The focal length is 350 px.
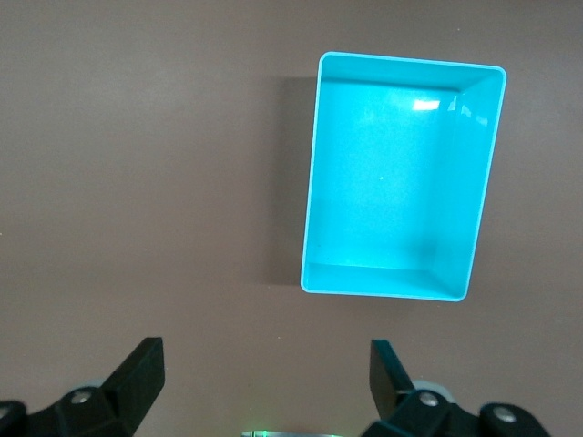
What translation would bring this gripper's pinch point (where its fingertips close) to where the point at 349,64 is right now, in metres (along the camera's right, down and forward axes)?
(0.085, -0.268, 0.305)

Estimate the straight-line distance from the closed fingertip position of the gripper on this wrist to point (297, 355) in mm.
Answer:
504

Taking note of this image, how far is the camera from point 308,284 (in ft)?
1.687

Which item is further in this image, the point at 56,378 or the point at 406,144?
the point at 56,378

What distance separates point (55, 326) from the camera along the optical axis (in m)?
0.615

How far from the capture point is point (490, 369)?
0.645m

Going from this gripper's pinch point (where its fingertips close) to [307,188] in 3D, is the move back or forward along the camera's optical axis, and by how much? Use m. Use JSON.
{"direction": "forward", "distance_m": 0.408}

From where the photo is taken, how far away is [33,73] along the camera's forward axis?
53.0cm

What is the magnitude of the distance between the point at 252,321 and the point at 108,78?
45.5cm

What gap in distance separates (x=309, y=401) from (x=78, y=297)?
45.2 cm

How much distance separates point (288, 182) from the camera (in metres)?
0.570

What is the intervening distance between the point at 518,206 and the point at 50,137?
2.515ft

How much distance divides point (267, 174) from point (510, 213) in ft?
1.347

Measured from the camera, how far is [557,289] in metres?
0.615

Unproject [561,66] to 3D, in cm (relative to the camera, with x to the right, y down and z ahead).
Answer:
(41.4, -23.7, 54.0)

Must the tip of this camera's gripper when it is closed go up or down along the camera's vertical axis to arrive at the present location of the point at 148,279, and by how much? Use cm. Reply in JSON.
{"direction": "down", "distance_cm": 4.1}

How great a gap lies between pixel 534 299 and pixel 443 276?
0.665ft

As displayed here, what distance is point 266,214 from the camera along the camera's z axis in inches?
22.83

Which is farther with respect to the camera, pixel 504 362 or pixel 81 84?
pixel 504 362

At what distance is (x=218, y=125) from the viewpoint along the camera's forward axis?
550 millimetres

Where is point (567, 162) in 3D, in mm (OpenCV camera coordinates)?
(448, -94, 570)

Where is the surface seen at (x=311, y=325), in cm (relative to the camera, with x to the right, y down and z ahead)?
(3.1, 18.6, 62.1)

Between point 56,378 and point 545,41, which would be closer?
point 545,41

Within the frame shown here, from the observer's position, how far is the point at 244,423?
0.661 meters

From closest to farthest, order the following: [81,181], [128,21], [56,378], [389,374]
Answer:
[389,374]
[128,21]
[81,181]
[56,378]

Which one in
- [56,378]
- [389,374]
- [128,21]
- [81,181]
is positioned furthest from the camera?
[56,378]

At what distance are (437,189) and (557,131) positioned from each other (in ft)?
0.685
